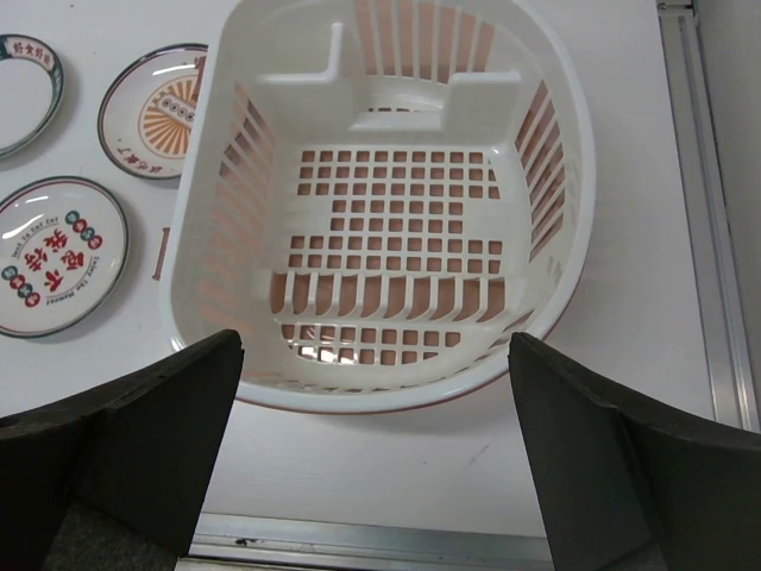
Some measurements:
The distance from the camera to the pale pink dish rack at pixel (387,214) is 52 cm.
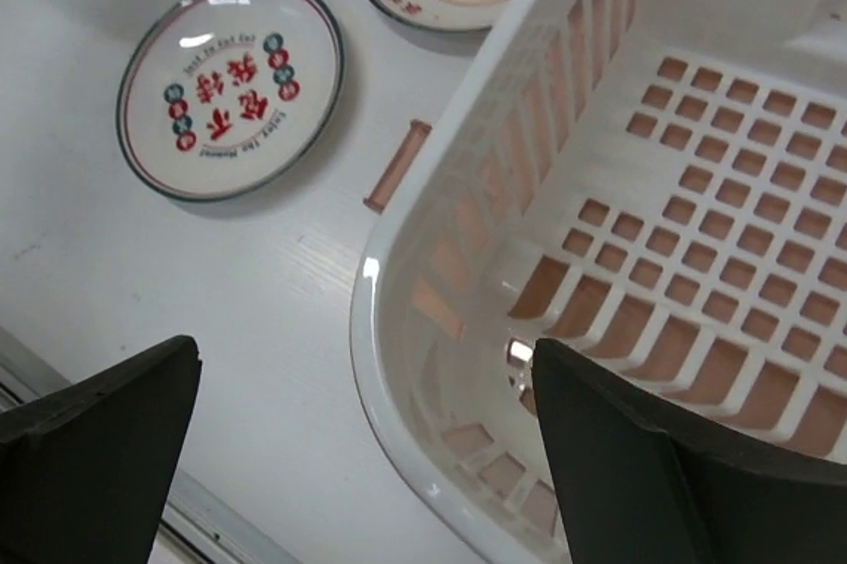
The distance from the camera to the rack at pixel (475,101) is 23 cm.
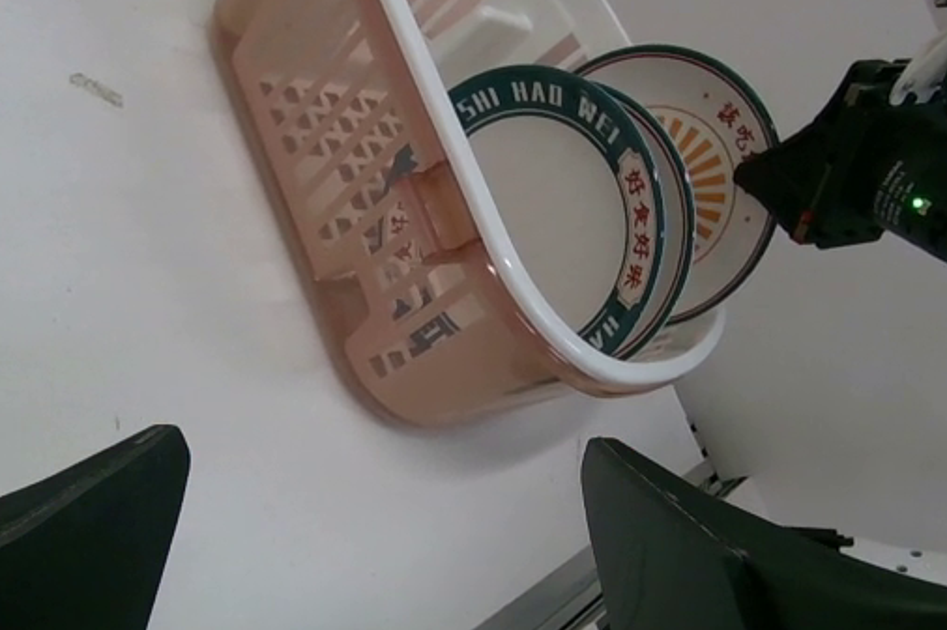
The distance from the camera to the rack at pixel (317,114) is 44 cm.
